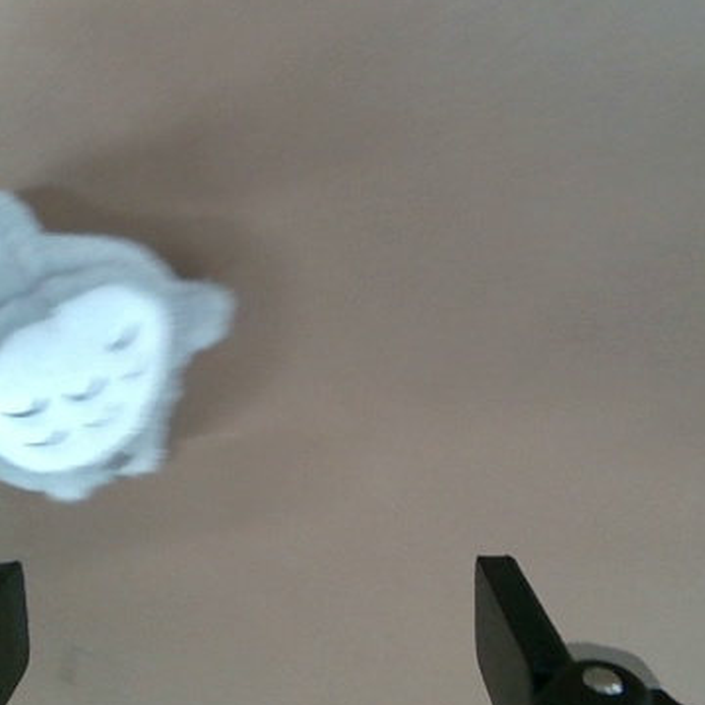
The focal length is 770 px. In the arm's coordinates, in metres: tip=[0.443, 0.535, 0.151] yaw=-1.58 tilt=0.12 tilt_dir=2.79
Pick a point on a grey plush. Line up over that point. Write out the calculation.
Grey plush: at (60, 353)
Spot straight below the gripper: (285, 362)
Gap right in the picture: about -0.069 m
Gap up in the picture: about 0.022 m
Picture right, in the arm's axes = (cos(yaw), sin(yaw)) = (cos(-1.58), sin(-1.58)) = (-0.009, -1.000)
Picture up, in the arm's axes = (-sin(yaw), cos(yaw)) = (1.000, -0.009)
Move = gap right * picture right + gap up * picture up = -0.069 * (-0.009, -1.000) + 0.022 * (1.000, -0.009) = (0.023, 0.069) m
New position = tip + move = (0.443, 0.535) + (0.023, 0.069) = (0.466, 0.604) m
Distance to move = sqrt(0.023^2 + 0.069^2) = 0.073 m
Lined up to begin with (within 0.02 m)? 0.073 >= 0.02, so no
